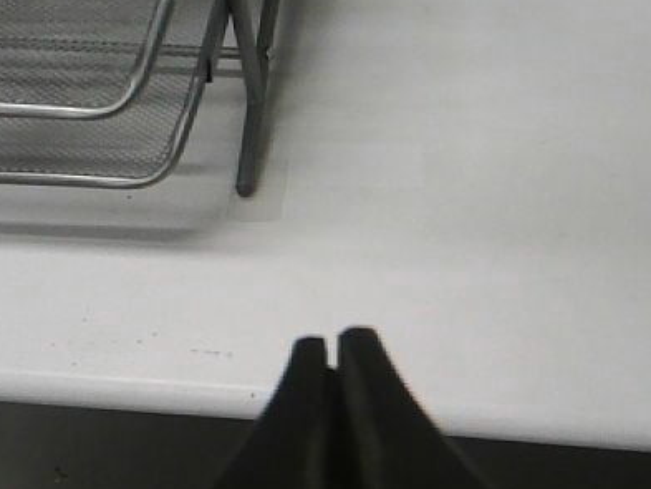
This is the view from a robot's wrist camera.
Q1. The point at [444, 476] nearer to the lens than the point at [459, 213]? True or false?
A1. True

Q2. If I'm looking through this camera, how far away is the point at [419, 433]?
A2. 0.086 m from the camera.

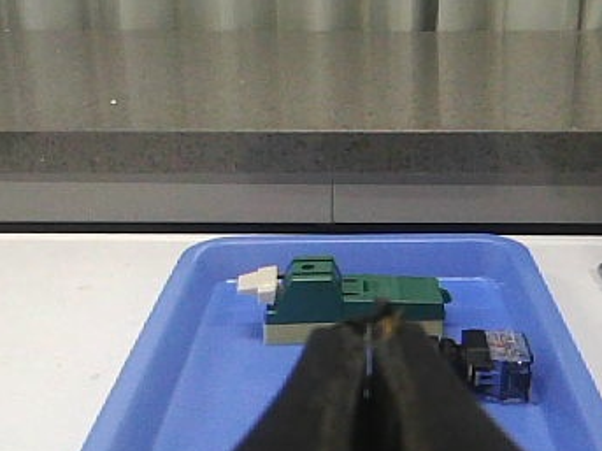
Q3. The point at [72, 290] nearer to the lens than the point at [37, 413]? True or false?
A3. False

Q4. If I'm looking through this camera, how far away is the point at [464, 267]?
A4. 0.660 m from the camera.

